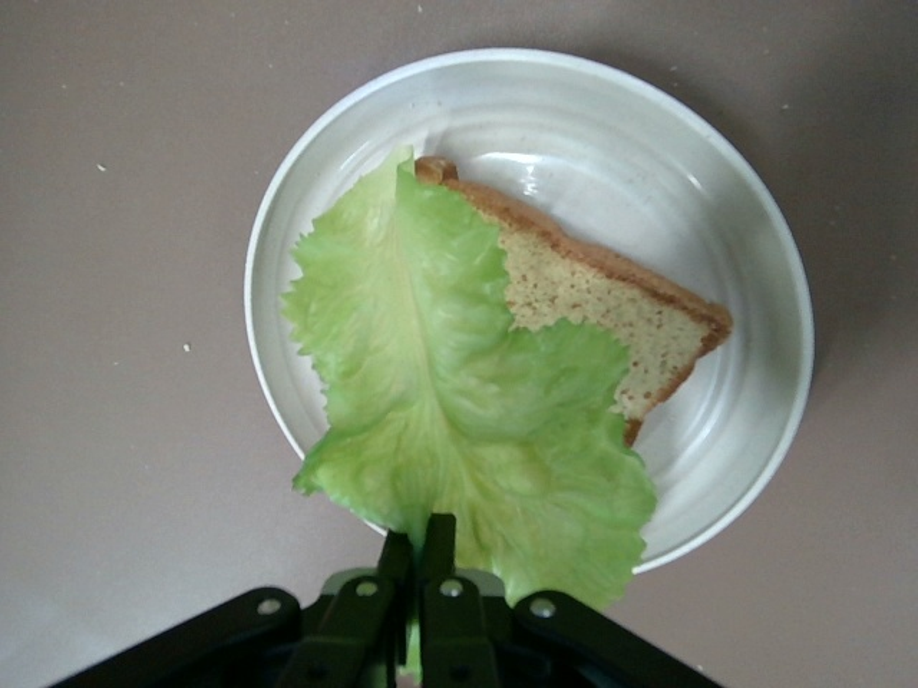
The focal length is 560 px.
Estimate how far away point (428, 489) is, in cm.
14.8
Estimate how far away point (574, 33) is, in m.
0.17
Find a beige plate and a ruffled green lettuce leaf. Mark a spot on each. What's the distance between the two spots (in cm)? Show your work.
Beige plate: pixel (717, 159), depth: about 15.3 cm
Ruffled green lettuce leaf: pixel (446, 389), depth: about 14.7 cm
Gap in the image plane: about 9.8 cm
Depth gap = 15.3 - 14.7 = 0.6 cm
Distance = sqrt(gap in the image plane^2 + depth gap^2) = sqrt(9.8^2 + 0.6^2) = 9.8 cm
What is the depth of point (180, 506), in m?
0.33
